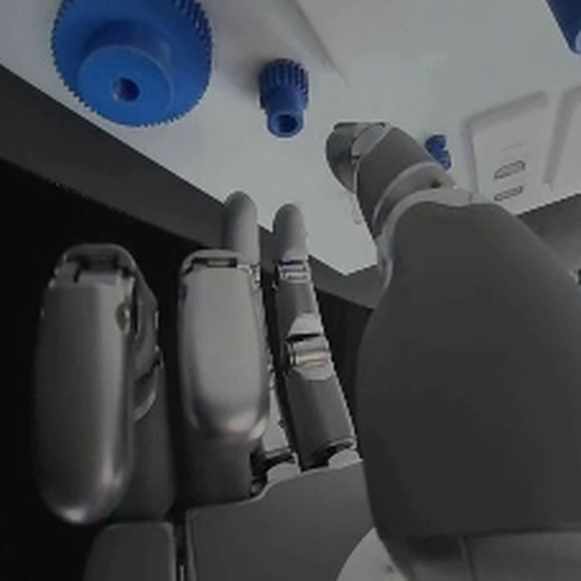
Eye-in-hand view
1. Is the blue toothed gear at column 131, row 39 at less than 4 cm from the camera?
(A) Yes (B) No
B
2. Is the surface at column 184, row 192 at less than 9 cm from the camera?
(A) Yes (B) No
B
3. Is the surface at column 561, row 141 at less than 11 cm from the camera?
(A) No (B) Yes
A
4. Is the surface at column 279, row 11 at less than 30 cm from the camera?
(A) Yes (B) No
A
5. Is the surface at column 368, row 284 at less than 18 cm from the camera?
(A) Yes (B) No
B
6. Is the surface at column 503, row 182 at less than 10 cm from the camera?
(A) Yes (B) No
B
